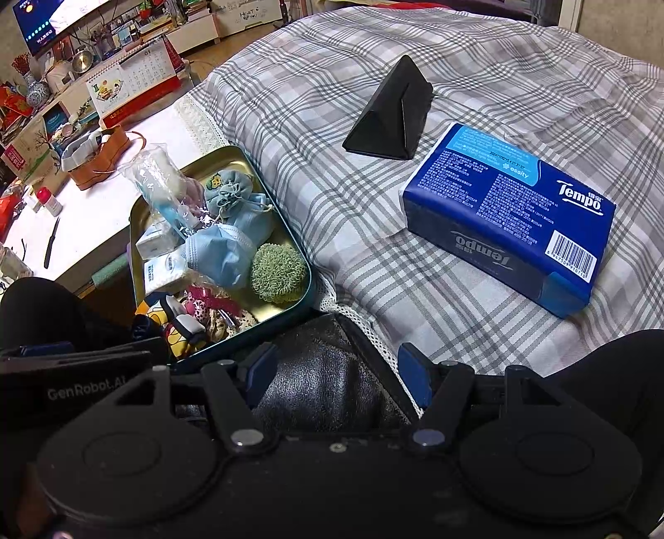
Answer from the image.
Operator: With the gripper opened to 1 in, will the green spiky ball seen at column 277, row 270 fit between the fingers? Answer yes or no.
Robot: no
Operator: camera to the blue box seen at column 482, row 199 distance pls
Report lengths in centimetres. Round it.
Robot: about 19 cm
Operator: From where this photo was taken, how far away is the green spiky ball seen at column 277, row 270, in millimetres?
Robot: about 292 mm
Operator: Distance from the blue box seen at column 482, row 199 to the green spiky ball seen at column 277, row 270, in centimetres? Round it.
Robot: about 19 cm
